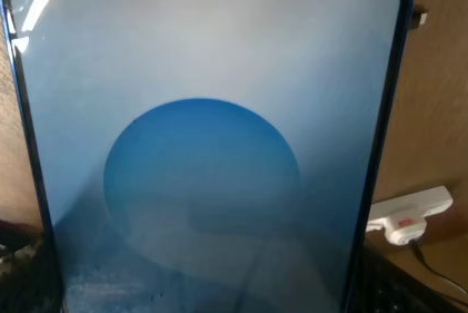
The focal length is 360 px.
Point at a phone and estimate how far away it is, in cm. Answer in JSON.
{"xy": [203, 54], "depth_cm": 7.4}
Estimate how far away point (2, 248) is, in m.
0.39
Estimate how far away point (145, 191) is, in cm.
8.5
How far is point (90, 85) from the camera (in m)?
0.08
